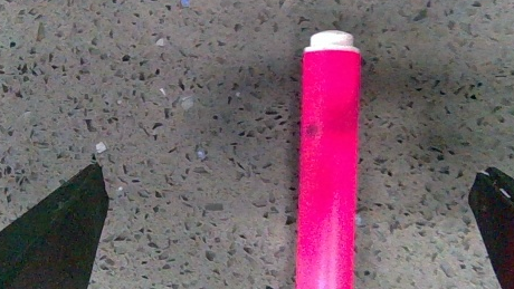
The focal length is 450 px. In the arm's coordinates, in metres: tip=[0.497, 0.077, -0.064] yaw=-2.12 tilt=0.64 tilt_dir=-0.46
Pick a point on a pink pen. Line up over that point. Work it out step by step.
Pink pen: at (330, 188)
Spot straight below the gripper: (276, 168)
Gap right in the image: about 0.015 m
Gap up in the image: about -0.003 m
Image right, in the arm's axes = (cos(yaw), sin(yaw)) = (cos(-2.12), sin(-2.12)) = (-0.522, -0.853)
Image up, in the arm's axes = (-sin(yaw), cos(yaw)) = (0.853, -0.522)
Move = gap right * image right + gap up * image up = 0.015 * (-0.522, -0.853) + (-0.003) * (0.853, -0.522) = (-0.010, -0.011) m
Goal = tip + move = (0.497, 0.077) + (-0.010, -0.011) = (0.487, 0.066) m
Length of the move = sqrt((-0.010)^2 + (-0.011)^2) = 0.015 m
Lined up already (within 0.02 m)? 0.015 < 0.02, so yes
